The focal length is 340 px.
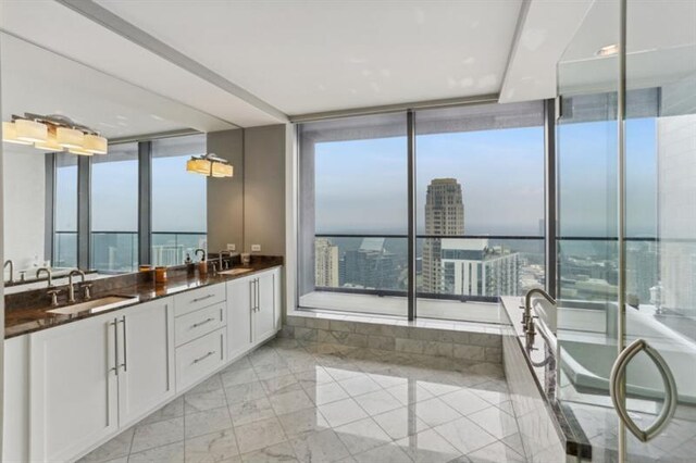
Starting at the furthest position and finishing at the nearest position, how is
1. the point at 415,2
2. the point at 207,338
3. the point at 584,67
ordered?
the point at 207,338 > the point at 415,2 > the point at 584,67

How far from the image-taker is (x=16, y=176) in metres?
2.14

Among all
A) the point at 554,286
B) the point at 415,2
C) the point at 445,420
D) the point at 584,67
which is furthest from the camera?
the point at 554,286

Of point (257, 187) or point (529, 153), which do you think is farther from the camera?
point (257, 187)

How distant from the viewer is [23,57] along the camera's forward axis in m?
2.22

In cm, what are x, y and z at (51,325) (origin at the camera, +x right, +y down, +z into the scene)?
(-156, 49, 178)

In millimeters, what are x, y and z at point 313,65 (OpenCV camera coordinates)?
(-283, -1369, 2805)

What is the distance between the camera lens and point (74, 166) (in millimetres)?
2510

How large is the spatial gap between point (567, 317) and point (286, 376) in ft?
7.75

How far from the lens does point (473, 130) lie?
381cm

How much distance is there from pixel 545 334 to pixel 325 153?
10.4 feet

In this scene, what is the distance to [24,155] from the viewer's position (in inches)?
86.0

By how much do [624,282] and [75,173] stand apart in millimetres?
3350

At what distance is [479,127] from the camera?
3.79 metres

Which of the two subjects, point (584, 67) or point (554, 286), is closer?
point (584, 67)

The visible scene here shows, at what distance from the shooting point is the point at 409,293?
3975mm

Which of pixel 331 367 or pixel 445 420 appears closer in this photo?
pixel 445 420

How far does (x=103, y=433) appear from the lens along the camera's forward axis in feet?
6.71

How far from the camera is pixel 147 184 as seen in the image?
318cm

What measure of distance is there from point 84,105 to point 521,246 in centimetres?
424

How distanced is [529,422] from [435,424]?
27.9 inches

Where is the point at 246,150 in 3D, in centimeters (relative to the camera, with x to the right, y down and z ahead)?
(-129, -103, 432)

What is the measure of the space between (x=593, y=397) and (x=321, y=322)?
295 cm
